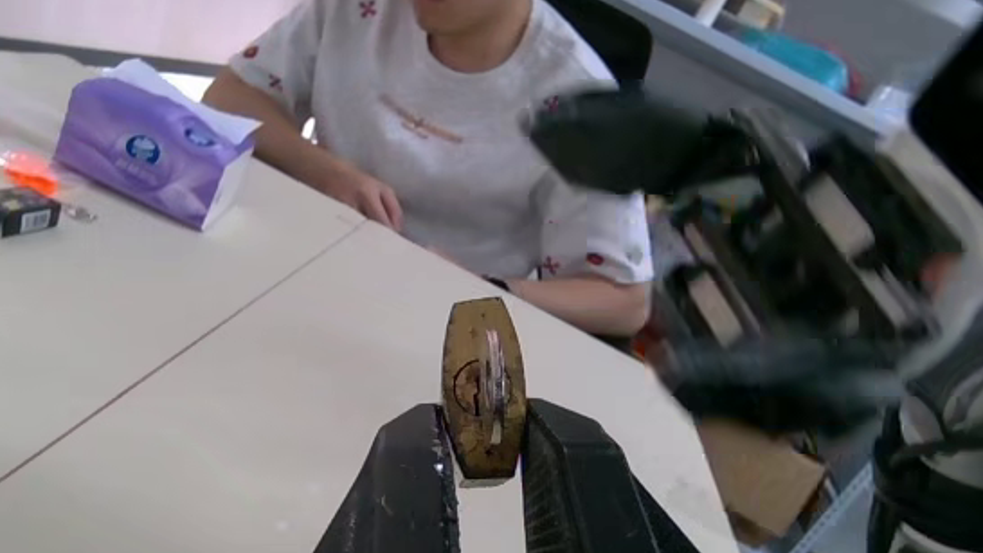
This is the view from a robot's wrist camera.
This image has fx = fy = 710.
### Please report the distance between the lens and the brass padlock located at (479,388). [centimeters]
9.7 centimeters

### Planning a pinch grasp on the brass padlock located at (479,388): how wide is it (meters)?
0.011 meters

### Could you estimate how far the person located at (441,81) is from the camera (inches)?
35.5 inches

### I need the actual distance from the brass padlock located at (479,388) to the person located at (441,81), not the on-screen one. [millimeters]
887 millimeters

